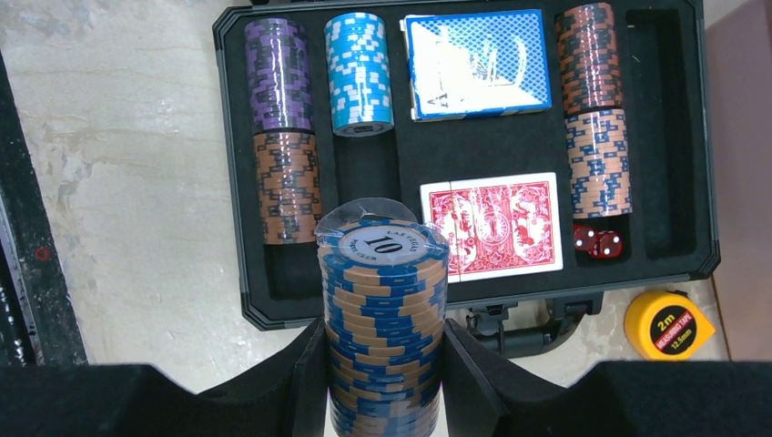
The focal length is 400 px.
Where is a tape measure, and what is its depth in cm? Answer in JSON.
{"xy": [668, 328], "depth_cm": 31.2}
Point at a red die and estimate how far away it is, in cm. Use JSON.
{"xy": [606, 249], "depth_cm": 27.6}
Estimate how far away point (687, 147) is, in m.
0.280
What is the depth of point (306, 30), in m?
0.253
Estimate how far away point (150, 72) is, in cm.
29.6
